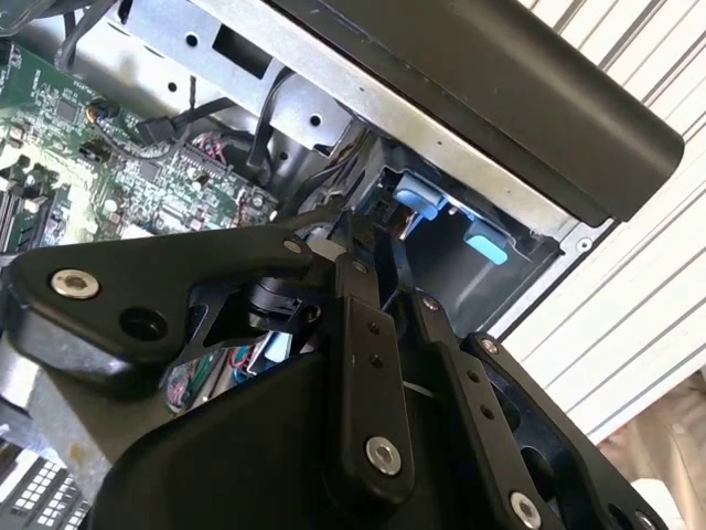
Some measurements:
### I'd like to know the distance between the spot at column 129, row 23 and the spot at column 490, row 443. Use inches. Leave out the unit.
8

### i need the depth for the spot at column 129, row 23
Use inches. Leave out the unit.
7

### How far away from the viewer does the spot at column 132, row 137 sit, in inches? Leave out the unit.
11

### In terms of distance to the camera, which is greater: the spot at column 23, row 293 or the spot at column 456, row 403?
spot at column 456, row 403

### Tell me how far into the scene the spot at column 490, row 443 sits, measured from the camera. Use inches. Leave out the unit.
3

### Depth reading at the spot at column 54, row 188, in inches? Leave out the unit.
12

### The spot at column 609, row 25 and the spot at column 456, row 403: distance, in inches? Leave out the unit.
11

